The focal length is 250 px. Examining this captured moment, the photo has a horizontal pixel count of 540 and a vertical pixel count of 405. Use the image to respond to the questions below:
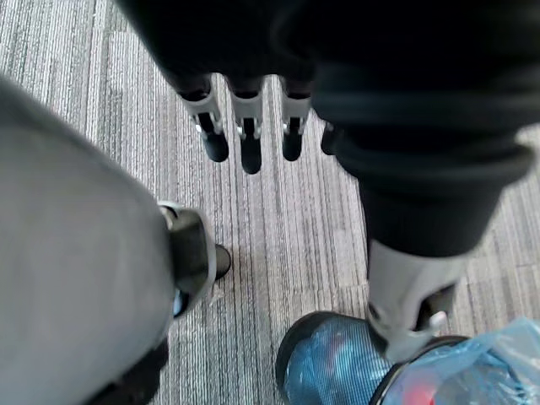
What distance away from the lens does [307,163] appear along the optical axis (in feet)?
1.630

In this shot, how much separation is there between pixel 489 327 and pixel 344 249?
1.303 ft

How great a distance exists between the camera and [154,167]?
41.1 centimetres

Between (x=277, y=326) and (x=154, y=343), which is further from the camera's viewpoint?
(x=277, y=326)

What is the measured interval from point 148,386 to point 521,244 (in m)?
0.872

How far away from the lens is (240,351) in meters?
0.397

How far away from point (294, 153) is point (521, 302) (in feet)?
2.503

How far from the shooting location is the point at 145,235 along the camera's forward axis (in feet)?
0.316

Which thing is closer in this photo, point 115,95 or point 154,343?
point 154,343

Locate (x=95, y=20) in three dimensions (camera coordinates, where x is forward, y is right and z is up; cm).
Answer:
(43.9, -31.6, 32.6)

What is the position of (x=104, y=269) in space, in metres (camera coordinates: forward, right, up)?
(0.075, -0.051, -0.018)

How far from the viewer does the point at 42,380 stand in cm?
5.6

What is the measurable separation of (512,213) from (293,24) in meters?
0.861

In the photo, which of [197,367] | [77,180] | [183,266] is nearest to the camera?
[77,180]

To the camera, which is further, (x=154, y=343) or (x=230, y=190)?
(x=230, y=190)

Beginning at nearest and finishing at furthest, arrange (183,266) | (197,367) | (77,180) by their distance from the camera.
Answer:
1. (77,180)
2. (183,266)
3. (197,367)

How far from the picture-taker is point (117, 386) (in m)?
0.080

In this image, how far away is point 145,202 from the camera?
104mm

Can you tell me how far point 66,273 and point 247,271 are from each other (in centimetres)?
36.7

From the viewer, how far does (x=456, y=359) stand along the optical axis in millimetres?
220

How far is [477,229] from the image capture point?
0.053 meters

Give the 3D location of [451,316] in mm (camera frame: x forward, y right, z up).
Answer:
(534, 361, -224)

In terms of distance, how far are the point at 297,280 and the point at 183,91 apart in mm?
384
